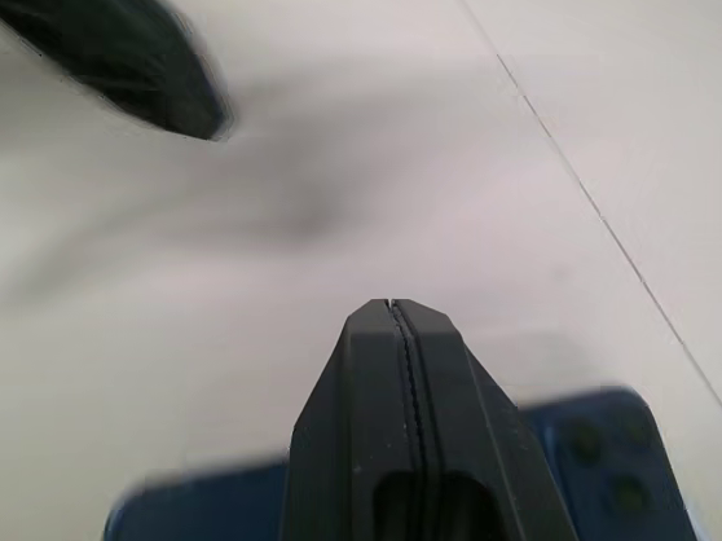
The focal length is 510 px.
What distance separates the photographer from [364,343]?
0.238 ft

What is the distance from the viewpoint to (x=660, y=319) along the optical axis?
0.770 ft

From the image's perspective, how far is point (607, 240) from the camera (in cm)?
25.1

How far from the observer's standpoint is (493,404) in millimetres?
67

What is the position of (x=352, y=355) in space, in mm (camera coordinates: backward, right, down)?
(-70, -1, 12)

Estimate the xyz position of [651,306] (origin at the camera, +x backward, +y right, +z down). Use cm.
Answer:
(-23.7, 13.4, 1.6)

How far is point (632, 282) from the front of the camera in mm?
242

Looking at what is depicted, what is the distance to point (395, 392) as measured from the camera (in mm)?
65

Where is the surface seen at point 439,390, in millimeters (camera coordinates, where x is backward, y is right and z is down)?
(-66, 10, 16)

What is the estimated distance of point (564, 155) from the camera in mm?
273

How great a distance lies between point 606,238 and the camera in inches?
9.91

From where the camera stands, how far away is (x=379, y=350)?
7.2 centimetres

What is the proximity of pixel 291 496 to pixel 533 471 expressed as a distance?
0.028 metres
